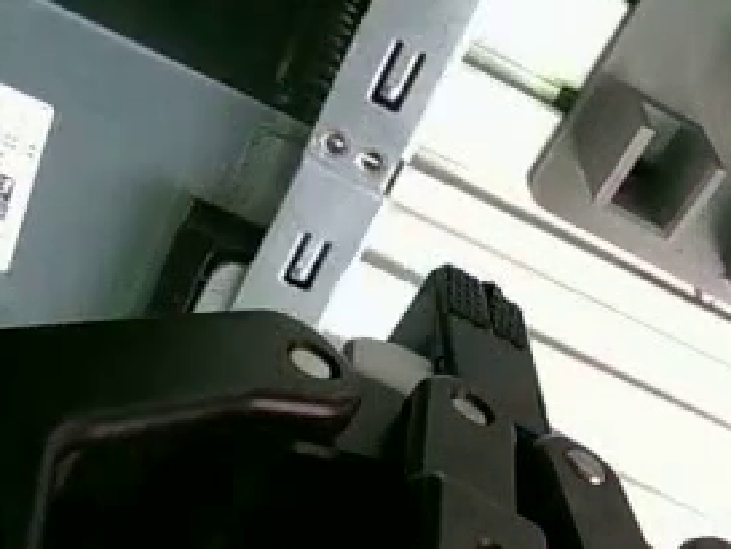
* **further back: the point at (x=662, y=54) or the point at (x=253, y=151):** point at (x=662, y=54)
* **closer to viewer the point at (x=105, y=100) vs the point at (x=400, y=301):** point at (x=105, y=100)
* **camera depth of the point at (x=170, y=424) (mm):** 96
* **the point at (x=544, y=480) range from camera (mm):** 120
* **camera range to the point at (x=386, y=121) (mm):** 183
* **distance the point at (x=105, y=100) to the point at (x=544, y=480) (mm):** 119
